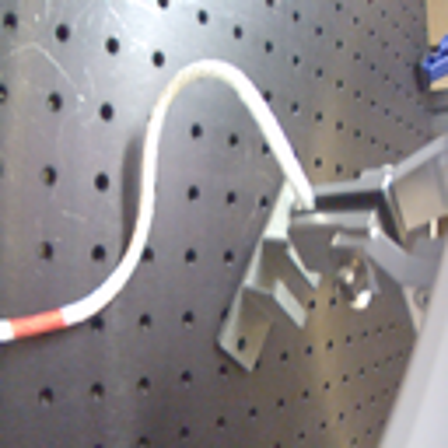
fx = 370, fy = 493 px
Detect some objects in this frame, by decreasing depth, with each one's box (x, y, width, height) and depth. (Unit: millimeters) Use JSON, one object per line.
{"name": "blue plastic object", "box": [420, 35, 28, 53], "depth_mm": 334}
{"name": "metal bracket", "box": [217, 182, 101, 189], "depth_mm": 192}

